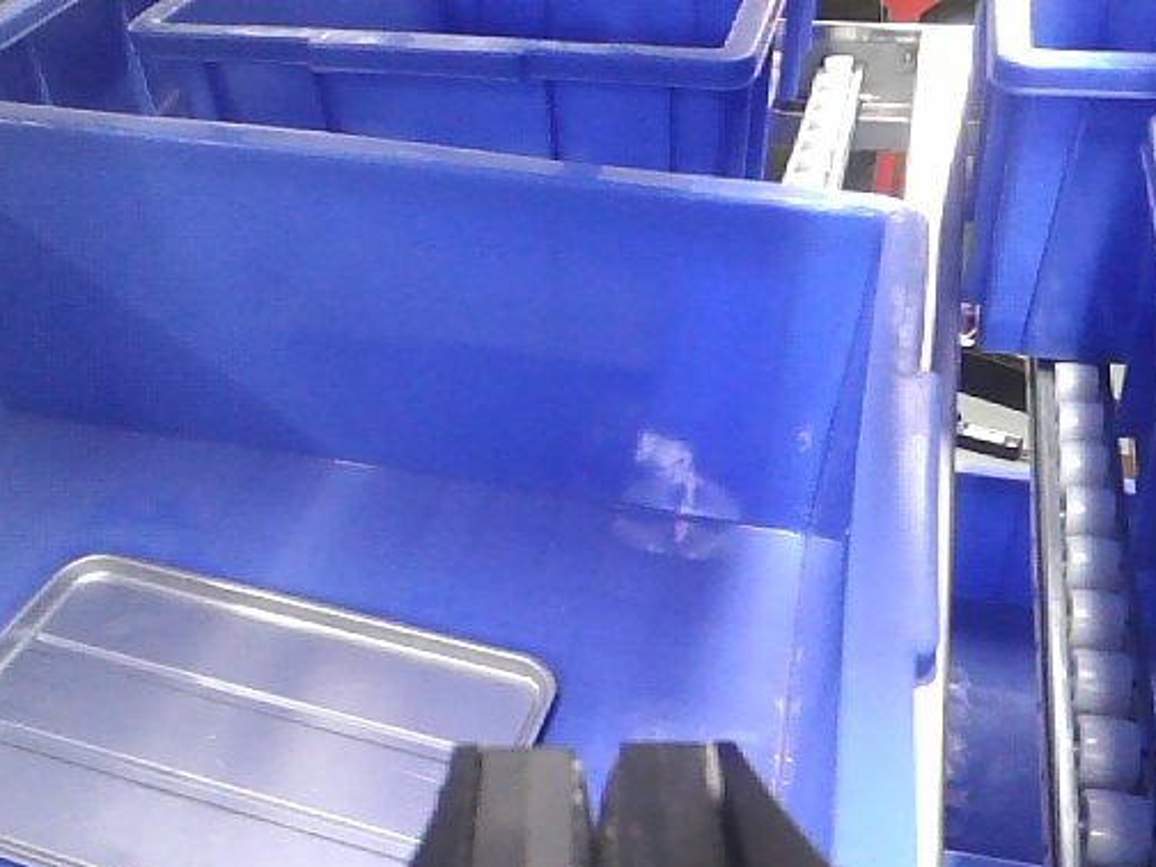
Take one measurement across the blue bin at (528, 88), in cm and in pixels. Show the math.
Real span ≈ 34.8 cm
Endpoints: (180, 88), (767, 88)
Apparent span = 767 − 180 = 587 px
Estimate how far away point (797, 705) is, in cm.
46.9
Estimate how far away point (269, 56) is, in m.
0.646
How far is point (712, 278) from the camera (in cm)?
47.4
